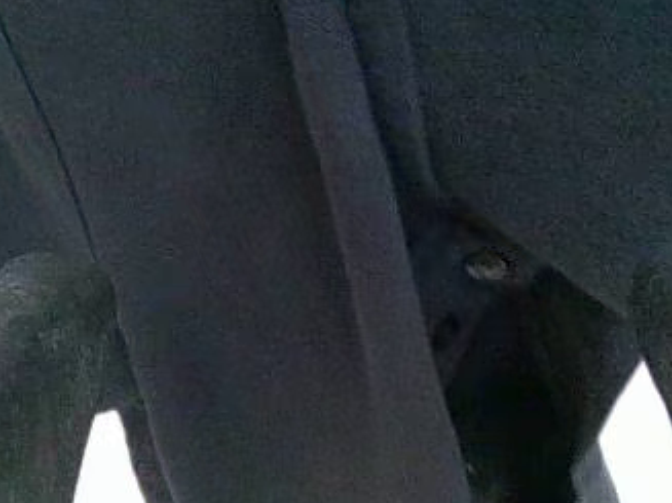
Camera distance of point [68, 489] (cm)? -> 8.6 centimetres.
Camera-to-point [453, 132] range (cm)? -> 12.5 centimetres.
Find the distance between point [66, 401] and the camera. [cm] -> 8.2 centimetres.
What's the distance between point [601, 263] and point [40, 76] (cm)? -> 10.0 centimetres.
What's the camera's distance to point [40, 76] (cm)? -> 14.5 centimetres.
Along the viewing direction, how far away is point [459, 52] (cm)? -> 11.7 centimetres.
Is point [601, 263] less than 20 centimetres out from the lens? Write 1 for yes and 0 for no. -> 1
